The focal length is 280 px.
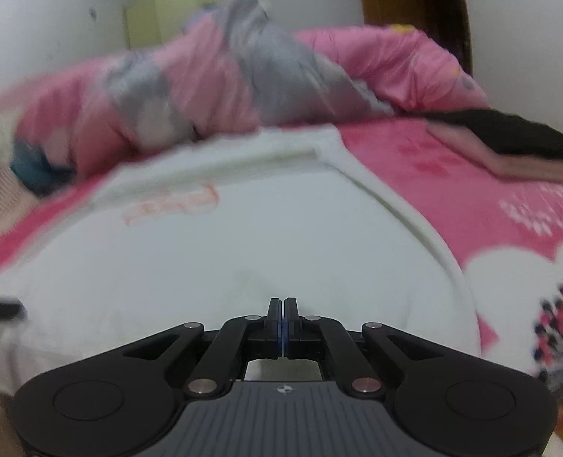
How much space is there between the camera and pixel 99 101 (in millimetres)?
487

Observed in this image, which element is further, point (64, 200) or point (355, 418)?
point (64, 200)

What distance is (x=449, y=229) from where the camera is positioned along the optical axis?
0.702 ft

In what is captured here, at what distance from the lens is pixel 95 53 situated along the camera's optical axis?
144.7cm

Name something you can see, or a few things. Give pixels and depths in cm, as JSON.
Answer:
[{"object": "garment", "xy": [249, 225], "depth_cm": 25.0}]

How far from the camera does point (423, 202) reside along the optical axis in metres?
0.265

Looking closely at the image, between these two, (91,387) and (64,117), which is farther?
(64,117)

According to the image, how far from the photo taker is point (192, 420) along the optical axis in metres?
0.043

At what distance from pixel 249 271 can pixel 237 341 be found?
0.118 meters

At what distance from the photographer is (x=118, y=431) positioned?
1.41 inches

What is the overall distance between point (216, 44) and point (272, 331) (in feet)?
2.217

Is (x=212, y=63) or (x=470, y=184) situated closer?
(x=470, y=184)

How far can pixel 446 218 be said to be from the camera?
0.753ft

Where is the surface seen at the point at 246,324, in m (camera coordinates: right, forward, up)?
(-0.012, 0.089, -0.032)

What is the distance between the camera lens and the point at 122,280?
0.668ft

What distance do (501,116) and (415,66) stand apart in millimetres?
341

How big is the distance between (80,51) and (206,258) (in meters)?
2.158

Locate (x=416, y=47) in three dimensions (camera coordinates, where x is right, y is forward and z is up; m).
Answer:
(0.365, 0.582, 0.501)
